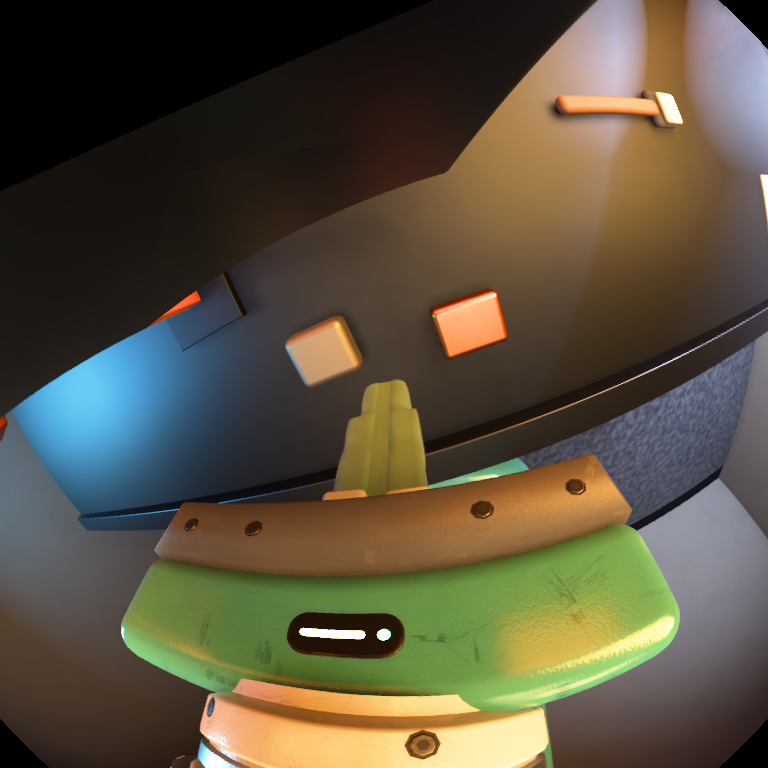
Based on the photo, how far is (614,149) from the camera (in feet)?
0.770

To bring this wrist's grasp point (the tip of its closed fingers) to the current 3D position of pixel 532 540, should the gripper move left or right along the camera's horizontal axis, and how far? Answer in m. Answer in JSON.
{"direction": "right", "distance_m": 0.024}

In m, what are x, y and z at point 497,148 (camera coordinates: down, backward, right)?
(-0.268, -0.260, 0.129)

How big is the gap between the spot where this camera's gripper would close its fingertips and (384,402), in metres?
0.023

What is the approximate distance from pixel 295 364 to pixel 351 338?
0.074 m

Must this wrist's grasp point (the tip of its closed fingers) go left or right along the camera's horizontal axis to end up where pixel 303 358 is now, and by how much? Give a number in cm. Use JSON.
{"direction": "left", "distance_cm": 9.6}

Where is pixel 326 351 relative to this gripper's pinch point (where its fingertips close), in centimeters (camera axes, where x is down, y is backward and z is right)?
(-4.5, -19.2, -6.8)

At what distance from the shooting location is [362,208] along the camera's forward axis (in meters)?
0.302

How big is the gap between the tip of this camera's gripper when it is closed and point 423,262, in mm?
231

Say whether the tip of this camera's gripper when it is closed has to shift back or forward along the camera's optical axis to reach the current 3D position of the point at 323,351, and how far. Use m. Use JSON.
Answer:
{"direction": "forward", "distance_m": 0.192}

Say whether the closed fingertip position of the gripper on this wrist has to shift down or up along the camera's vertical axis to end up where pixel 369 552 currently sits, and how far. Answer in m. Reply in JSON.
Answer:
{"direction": "down", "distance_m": 0.024}

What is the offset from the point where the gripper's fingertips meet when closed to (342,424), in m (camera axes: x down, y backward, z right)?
(0.049, -0.273, -0.061)

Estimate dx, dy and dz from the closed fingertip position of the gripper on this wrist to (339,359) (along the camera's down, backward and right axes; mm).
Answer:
(-36, -196, -53)

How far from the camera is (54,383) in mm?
425

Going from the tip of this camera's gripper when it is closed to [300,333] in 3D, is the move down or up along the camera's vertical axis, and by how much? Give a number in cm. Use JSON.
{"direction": "up", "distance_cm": 6.6}

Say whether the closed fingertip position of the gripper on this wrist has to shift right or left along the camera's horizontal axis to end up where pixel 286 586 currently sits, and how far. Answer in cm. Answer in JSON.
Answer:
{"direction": "left", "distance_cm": 2.0}

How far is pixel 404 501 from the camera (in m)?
0.062

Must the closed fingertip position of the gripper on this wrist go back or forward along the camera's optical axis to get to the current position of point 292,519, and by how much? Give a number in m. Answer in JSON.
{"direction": "back", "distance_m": 0.090}

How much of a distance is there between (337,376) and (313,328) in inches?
2.49
